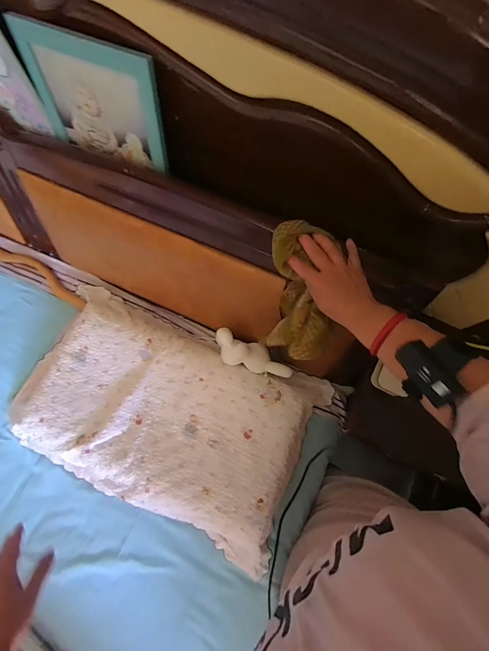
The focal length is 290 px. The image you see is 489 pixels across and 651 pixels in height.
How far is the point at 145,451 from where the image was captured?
24.10 inches

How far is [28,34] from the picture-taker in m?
0.429

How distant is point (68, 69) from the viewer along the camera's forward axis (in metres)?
0.450

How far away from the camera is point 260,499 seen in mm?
575

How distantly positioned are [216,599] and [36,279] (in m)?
0.881

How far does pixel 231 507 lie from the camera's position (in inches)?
22.29

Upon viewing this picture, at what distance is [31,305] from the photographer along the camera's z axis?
0.774m

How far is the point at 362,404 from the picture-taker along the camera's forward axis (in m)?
0.647

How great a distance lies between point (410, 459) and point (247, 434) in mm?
334

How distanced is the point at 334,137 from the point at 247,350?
40.6 centimetres

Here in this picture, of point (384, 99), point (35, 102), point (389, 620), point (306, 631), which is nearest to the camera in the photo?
point (389, 620)

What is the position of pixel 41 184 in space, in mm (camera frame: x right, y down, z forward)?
(-419, -292, 602)

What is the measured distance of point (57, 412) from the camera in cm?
63.3

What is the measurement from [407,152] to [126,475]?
72.8 centimetres

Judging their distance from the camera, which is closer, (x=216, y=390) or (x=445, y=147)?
(x=445, y=147)

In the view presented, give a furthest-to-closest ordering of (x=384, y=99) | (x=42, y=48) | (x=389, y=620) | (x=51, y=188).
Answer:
1. (x=51, y=188)
2. (x=42, y=48)
3. (x=384, y=99)
4. (x=389, y=620)

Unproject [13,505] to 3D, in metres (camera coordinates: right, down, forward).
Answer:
(-0.534, 0.417, 0.674)

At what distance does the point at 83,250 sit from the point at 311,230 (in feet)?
1.767

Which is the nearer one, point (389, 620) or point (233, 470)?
point (389, 620)

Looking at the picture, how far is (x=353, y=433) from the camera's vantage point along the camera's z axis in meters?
0.651

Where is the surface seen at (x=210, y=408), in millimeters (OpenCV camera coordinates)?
(-73, 181, 633)

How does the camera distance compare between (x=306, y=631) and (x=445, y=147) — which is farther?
(x=445, y=147)

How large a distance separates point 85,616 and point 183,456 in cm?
38.4
